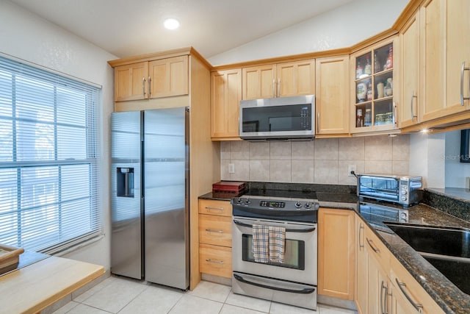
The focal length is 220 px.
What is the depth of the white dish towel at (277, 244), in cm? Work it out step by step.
Endpoints: (277, 226), (277, 263)
Real size ≈ 32.3 cm
Apparent size = 263 − 226 = 37 px
Depth = focal length × real size / apparent size = 220 × 32.3 / 37 = 192.1 cm
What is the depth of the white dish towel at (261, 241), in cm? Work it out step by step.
Endpoints: (260, 224), (260, 262)
Real size ≈ 34.1 cm
Apparent size = 262 − 224 = 38 px
Depth = focal length × real size / apparent size = 220 × 34.1 / 38 = 197.4 cm
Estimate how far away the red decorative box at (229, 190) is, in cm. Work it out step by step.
Endpoints: (212, 189), (247, 189)
Real size ≈ 40.2 cm
Apparent size = 247 − 212 = 35 px
Depth = focal length × real size / apparent size = 220 × 40.2 / 35 = 252.7 cm
